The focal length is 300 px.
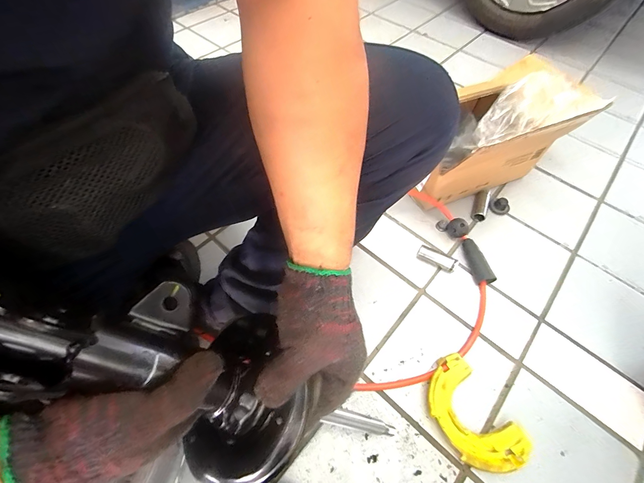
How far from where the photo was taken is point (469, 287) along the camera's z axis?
0.648 metres

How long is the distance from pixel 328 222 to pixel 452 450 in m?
0.472

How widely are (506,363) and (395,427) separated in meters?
0.246

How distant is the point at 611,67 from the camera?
3.602 feet

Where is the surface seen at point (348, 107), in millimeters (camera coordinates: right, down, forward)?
(20, -105, 238)

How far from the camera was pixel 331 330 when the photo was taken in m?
0.257

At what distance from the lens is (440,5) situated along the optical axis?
1.356 metres

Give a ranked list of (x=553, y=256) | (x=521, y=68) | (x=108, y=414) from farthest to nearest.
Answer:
1. (x=521, y=68)
2. (x=553, y=256)
3. (x=108, y=414)

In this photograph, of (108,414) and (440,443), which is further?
(440,443)

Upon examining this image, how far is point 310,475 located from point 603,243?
998mm

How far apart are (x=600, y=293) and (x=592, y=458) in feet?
1.243

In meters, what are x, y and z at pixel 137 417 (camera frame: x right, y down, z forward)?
(-0.126, 0.121, 0.209)

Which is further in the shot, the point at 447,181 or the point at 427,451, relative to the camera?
the point at 447,181

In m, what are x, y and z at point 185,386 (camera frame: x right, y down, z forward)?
(-0.102, 0.108, 0.227)

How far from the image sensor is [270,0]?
0.202 meters

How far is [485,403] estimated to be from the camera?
1.758 feet

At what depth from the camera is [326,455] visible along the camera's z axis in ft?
1.574

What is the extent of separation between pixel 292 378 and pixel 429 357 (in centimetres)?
40.2

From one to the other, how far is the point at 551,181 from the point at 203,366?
95.0 cm

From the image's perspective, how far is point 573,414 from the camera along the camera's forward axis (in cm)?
53.3

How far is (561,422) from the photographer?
527mm

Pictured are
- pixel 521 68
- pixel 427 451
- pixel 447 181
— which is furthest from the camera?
pixel 521 68
